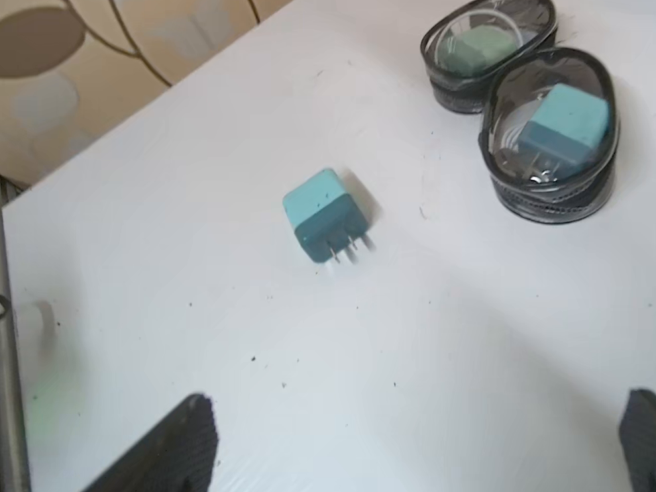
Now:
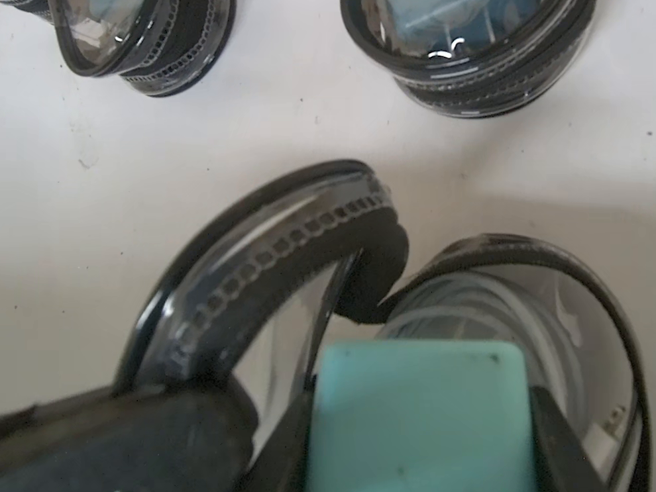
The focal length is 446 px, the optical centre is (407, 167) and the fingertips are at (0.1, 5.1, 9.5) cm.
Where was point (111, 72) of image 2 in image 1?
[516, 187]
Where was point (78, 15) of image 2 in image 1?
[503, 132]
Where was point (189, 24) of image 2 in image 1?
[589, 194]
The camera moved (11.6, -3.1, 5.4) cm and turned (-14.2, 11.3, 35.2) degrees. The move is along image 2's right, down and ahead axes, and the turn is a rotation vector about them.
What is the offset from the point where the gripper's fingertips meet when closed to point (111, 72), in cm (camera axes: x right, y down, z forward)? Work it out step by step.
In image 1: (516, 187)
Lens distortion: small
Corrected for the turn = (516, 187) rotated by (14.2, -11.3, -35.2) degrees = (391, 41)
Disparity in x = 391 - 111 = 280 px
Pixels from centre = 391 - 407 = -16 px
Depth = (focal length * move right - pixels from centre * move ahead) / disparity = (446 * 11.6 - (-16) * 5.4) / 280 = (5173.6 - (-86.4)) / 280 = 5260 / 280 = 18.8 cm
Right of the camera: about -12.6 cm
Down from the camera: about -3.7 cm
From the fingertips = (right, down, depth) - fingertips = (-12.6, -3.7, 18.8) - (0.1, 5.1, 9.5) = (-12.7, -8.8, 9.3) cm
Between the fingers? no
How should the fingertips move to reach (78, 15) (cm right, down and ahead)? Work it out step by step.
In image 1: (503, 132)
Lens distortion: small
Corrected for the turn = (503, 132) rotated by (14.2, -11.3, -35.2) degrees = (348, -1)
Disparity in x = 348 - 78 = 270 px
Pixels from centre = 348 - 407 = -59 px
Depth = (focal length * move right - pixels from centre * move ahead) / disparity = (446 * 11.6 - (-59) * 5.4) / 270 = (5173.6 - (-318.6)) / 270 = 5492.2 / 270 = 20.3 cm
Right of the camera: about -15.1 cm
Down from the camera: about -6.5 cm
From the fingertips = (right, down, depth) - fingertips = (-15.1, -6.5, 20.3) - (0.1, 5.1, 9.5) = (-15.2, -11.6, 10.8) cm
Between the fingers? no
